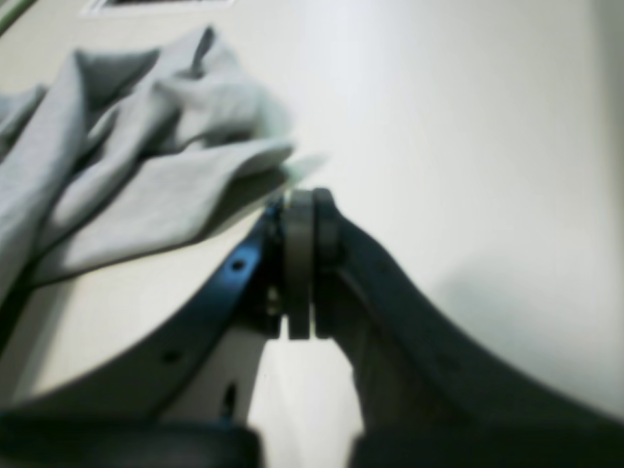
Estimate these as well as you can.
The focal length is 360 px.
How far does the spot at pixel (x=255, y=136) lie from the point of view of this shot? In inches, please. The spot at pixel (x=255, y=136) sits about 10.8 inches away.
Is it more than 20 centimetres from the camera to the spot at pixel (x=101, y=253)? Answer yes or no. Yes.
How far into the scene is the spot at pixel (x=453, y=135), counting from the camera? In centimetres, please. I'd estimate 22.7 centimetres.
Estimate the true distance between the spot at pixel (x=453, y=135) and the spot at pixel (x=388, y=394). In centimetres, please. approx 20.0 centimetres
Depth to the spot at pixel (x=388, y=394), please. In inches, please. The depth is 2.7 inches.
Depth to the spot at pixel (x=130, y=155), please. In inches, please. It's roughly 10.8 inches from the lens.
